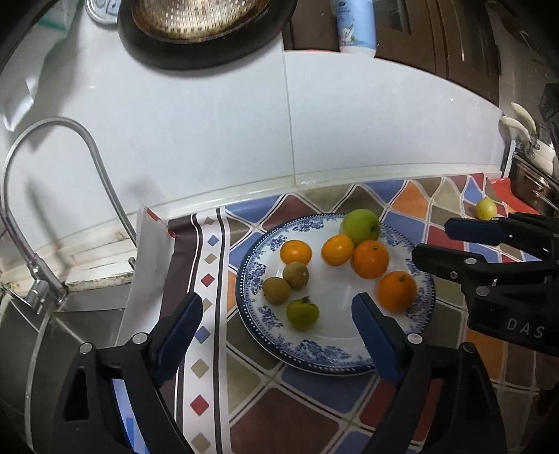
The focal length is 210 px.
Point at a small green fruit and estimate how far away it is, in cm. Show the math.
Location: (302, 313)
Edges: (290, 325), (313, 303)
Size in pixels = √((313 - 290)² + (325 - 303)²) = 32 px
Physical size ≈ 2.8 cm
Distance = focal length · physical size / size in pixels = 210 · 2.8 / 32 = 18.4 cm
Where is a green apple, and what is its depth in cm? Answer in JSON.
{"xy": [360, 227], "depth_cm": 23.2}
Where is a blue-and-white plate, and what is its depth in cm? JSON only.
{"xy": [335, 352], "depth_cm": 15.5}
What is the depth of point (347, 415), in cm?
11.7
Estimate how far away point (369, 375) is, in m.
0.141
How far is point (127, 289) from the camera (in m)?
0.267
